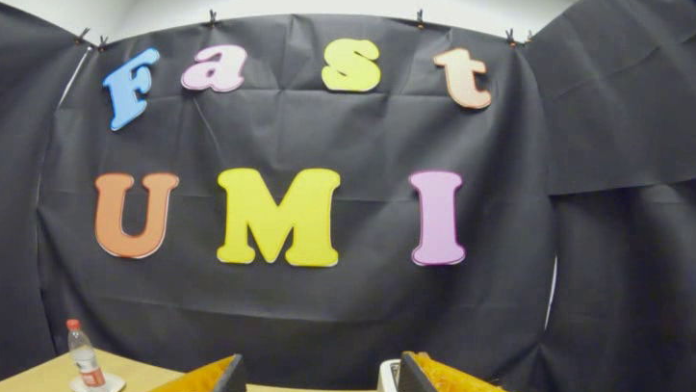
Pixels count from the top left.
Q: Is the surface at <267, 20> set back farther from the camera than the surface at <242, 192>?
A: Yes.
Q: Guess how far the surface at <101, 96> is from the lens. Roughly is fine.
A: It's roughly 812 millimetres from the lens.
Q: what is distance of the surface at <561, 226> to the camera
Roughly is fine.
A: Looks like 760 millimetres.
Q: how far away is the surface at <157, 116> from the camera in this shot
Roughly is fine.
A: It's 829 millimetres away.
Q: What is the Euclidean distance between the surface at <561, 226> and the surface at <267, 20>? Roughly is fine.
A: About 1274 millimetres, straight-line.
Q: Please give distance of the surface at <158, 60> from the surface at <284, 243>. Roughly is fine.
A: approx 899 millimetres
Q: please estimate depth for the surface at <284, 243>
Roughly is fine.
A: Looks like 799 millimetres.
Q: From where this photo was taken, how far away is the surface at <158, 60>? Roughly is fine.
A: Maybe 872 millimetres.
